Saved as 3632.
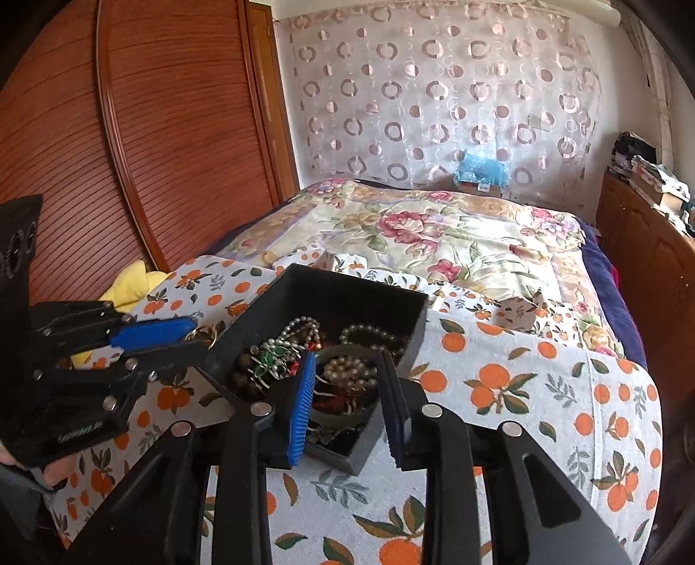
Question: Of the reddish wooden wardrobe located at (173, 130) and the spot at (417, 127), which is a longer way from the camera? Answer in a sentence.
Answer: It's the spot at (417, 127).

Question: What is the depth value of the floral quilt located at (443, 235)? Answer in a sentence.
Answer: It's about 919 millimeters away.

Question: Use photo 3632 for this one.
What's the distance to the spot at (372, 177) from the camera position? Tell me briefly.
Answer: Roughly 1979 millimeters.

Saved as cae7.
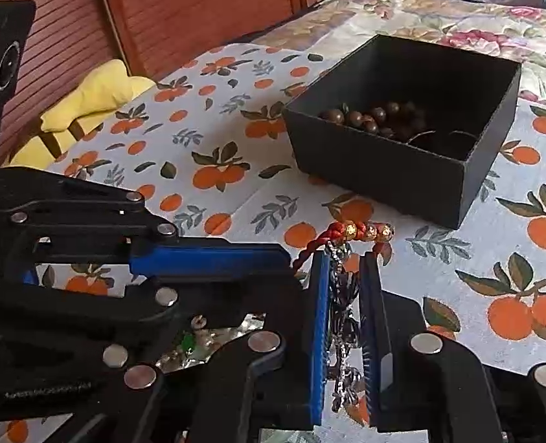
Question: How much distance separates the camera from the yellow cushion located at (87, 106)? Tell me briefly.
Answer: About 665 millimeters.

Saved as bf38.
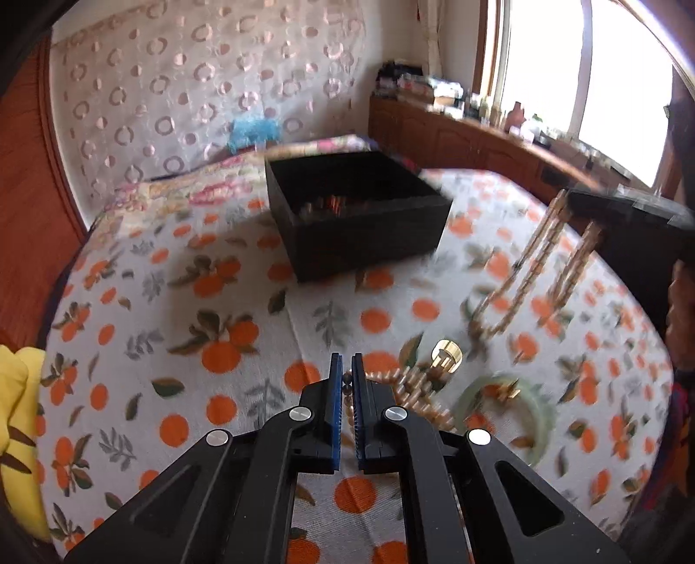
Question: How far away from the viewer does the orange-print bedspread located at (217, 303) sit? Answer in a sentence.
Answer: It's roughly 182 millimeters from the lens.

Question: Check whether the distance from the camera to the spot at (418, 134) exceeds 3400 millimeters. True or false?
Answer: False.

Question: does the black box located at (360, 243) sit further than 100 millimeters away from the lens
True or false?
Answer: True.

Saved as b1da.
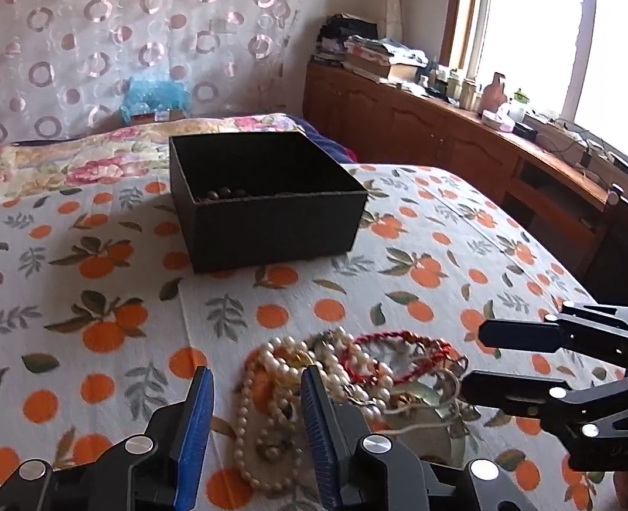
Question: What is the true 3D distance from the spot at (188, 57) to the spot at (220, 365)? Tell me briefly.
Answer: 2096 millimeters or so.

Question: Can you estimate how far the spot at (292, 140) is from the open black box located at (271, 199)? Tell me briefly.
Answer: Roughly 140 millimeters in a straight line.

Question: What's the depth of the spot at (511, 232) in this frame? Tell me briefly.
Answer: 409 millimeters from the camera.

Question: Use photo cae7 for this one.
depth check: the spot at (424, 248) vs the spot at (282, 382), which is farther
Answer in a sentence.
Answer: The spot at (424, 248) sits farther back.

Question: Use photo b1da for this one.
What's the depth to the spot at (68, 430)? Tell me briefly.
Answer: Around 131 millimeters.

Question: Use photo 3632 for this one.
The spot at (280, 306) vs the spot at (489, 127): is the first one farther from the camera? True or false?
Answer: False.

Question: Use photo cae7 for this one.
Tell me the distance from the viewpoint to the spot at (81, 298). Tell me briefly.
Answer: Depth: 110 millimeters.

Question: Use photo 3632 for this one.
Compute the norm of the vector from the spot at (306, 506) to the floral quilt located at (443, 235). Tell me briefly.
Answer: Approximately 941 millimeters.

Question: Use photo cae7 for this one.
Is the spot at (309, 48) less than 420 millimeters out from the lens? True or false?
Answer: False.

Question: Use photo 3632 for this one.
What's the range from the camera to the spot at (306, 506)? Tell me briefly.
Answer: Looks like 134 millimeters.

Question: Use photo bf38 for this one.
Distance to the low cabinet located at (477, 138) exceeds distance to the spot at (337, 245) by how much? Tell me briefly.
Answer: 992 millimeters farther.

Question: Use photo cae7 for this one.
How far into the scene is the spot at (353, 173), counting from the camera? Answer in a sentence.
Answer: It's 254 millimeters away.

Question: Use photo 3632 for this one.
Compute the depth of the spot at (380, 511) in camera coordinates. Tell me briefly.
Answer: 127 millimeters, roughly.

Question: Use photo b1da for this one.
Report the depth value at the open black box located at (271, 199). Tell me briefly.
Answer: 226 millimeters.

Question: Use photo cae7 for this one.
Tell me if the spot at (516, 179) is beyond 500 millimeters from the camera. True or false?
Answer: False.

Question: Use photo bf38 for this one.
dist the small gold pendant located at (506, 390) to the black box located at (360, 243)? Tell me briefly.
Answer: About 143 millimeters apart.

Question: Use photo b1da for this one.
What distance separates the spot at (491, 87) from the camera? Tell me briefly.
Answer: Looks like 1420 millimeters.

